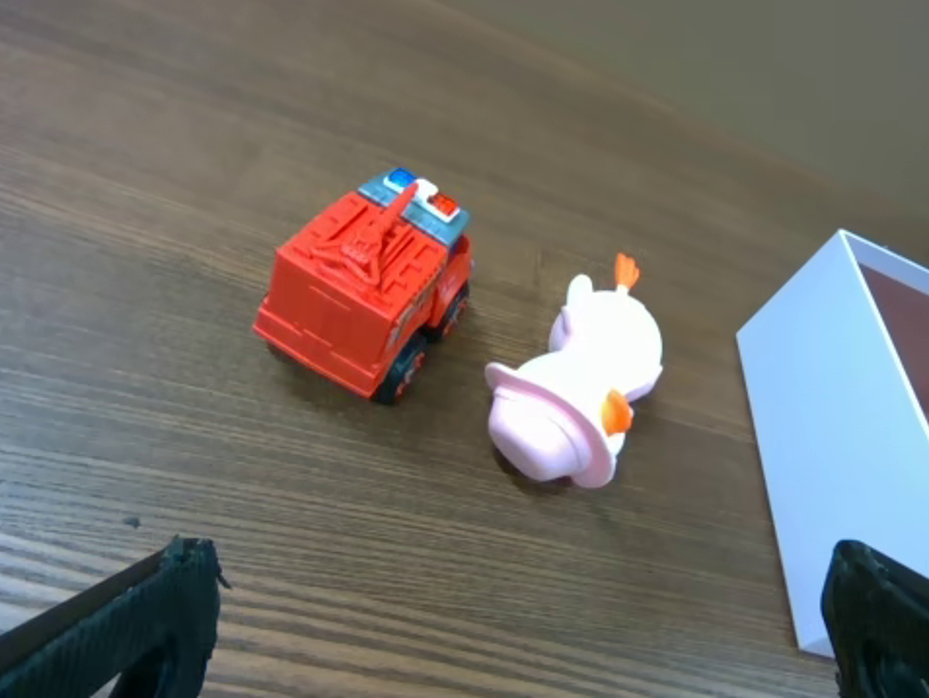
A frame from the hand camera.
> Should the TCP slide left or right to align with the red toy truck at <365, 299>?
left
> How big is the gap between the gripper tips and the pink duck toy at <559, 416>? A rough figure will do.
15 centimeters
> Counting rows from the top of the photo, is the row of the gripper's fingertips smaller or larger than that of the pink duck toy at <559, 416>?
larger
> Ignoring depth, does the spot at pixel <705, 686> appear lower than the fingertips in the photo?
yes
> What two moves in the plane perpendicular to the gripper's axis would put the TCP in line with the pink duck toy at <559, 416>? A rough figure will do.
right by 1 centimeter and down by 6 centimeters
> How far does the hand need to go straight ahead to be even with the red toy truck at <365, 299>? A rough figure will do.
12 centimeters
